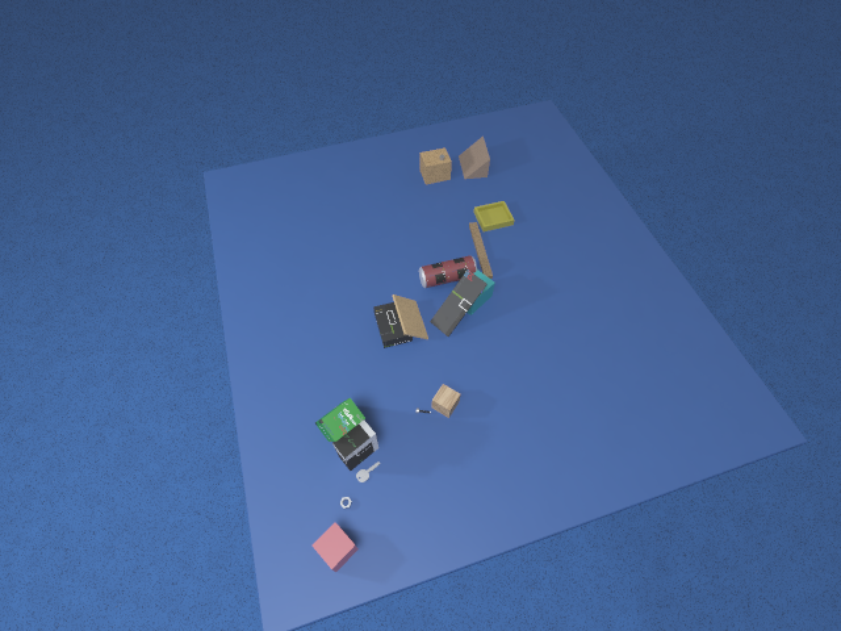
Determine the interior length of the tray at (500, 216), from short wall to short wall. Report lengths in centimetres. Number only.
7.4
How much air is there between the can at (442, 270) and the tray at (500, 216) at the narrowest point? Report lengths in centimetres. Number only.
11.7
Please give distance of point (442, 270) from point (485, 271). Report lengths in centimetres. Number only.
11.9
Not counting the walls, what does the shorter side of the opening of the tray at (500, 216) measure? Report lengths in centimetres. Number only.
6.2
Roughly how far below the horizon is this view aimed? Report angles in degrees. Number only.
58
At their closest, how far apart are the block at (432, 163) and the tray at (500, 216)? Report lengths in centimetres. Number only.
13.9
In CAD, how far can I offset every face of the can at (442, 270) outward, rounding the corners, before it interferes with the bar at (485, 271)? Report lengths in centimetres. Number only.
2.0
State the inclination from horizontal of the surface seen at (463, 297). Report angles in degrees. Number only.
35
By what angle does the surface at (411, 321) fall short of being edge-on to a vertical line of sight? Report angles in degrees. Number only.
48
